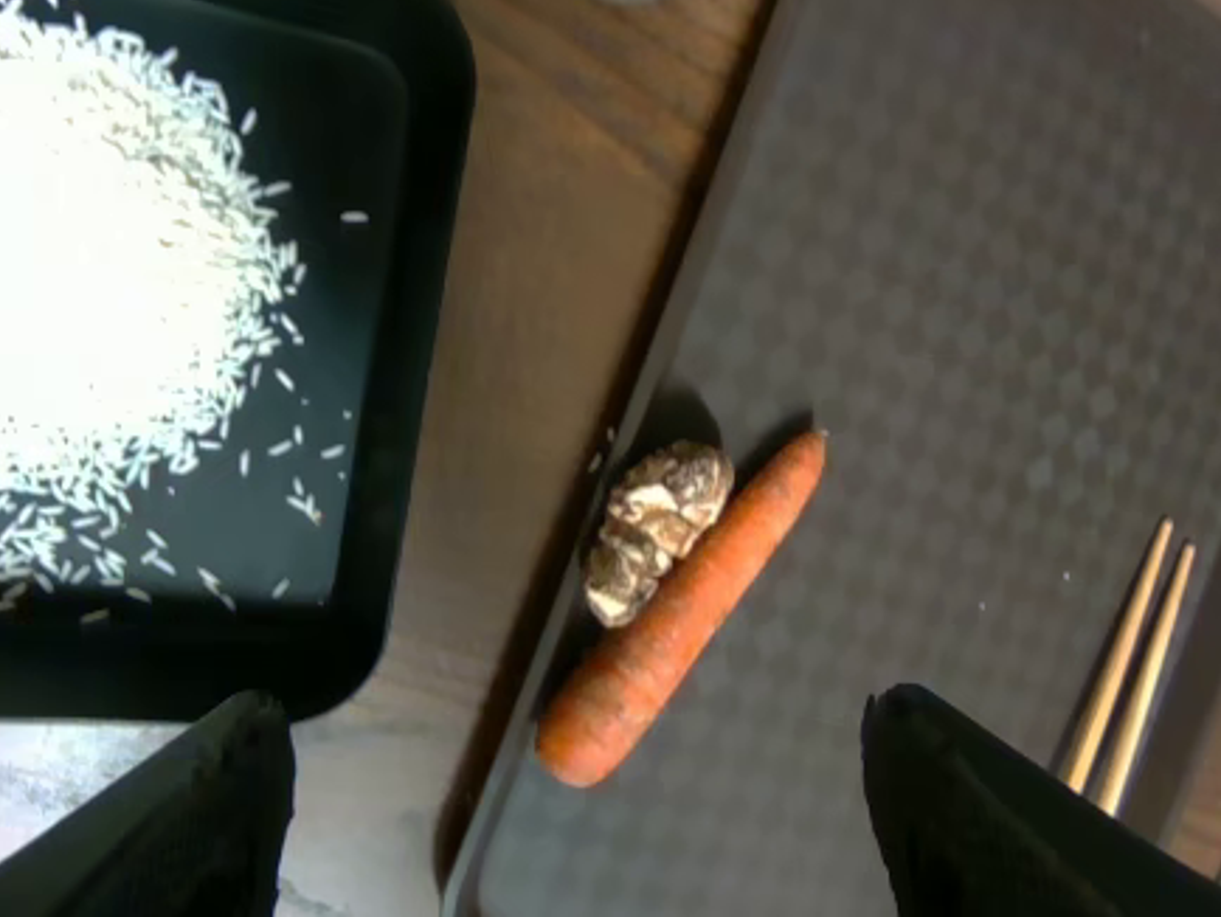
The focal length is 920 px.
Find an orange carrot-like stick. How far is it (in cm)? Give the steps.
Position in the image: (609, 704)
Edges: (552, 774), (822, 436)
Size in pixels = √((822 - 552)² + (774 - 436)²) = 433 px
Actual size ≈ 13.4 cm
Depth = focal length · actual size / size in pixels = 920 · 13.4 / 433 = 28.5 cm
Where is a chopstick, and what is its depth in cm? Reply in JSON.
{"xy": [1101, 707], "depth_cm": 37.0}
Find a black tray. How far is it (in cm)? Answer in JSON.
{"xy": [327, 40], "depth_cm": 24.5}
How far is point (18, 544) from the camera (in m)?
0.235
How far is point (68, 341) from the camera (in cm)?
23.3
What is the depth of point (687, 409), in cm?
29.4
